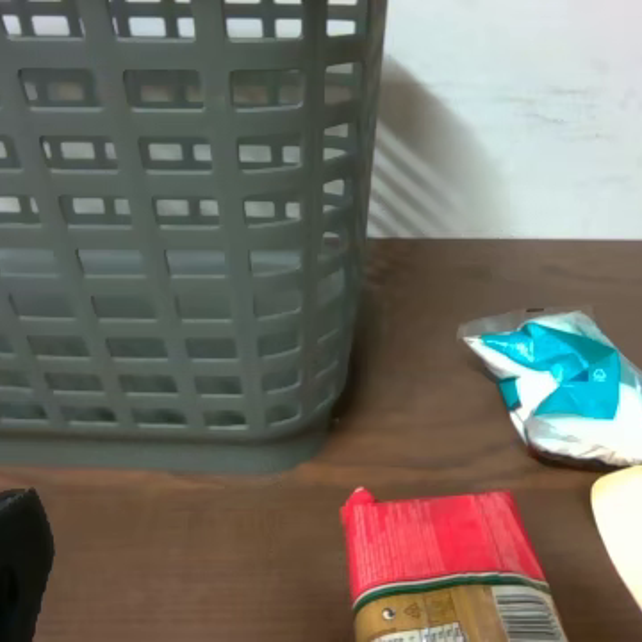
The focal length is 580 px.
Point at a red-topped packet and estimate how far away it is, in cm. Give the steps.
Position in the image: (448, 569)
Edges: (348, 564), (539, 564)
Apparent size = 539 - 348 = 191 px
Actual size: about 8.4 cm
Distance = focal length * actual size / apparent size = 580 * 8.4 / 191 = 25.5 cm
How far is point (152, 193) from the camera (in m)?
0.218
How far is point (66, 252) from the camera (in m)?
0.233
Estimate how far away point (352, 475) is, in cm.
32.7
